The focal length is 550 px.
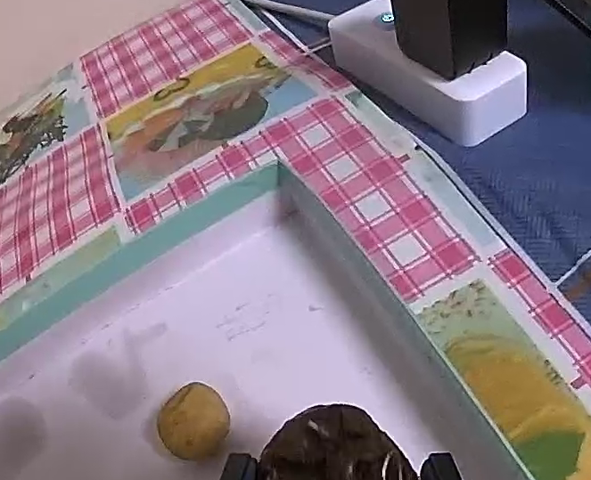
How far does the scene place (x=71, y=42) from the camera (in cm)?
42.3

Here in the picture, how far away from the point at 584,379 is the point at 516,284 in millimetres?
45

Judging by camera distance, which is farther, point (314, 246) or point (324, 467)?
point (314, 246)

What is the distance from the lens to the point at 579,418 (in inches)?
6.15

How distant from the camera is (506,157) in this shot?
23.5cm

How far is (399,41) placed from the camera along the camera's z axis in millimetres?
253

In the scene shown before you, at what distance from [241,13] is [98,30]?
132mm

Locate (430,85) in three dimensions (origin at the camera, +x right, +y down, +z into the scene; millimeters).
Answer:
(61, -74, 243)

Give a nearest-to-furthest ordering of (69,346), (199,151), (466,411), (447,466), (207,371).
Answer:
(447,466) → (466,411) → (207,371) → (69,346) → (199,151)

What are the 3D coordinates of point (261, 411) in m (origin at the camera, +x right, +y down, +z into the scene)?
(-0.012, 0.060, 0.185)

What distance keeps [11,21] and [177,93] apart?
0.628 feet

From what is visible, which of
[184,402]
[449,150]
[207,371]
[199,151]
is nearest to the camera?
[184,402]

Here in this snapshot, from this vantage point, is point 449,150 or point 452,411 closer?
point 452,411

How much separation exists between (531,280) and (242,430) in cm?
12.1

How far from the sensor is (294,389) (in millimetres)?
187

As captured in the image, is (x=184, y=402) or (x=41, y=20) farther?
(x=41, y=20)

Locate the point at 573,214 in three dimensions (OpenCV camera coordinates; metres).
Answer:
(0.113, -0.014, 0.204)

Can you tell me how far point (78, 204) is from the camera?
0.285m

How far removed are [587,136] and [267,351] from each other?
17.7 centimetres

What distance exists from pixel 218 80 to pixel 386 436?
282mm

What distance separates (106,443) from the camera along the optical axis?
193 mm

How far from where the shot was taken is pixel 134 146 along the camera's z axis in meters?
0.307

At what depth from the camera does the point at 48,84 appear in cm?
41.8
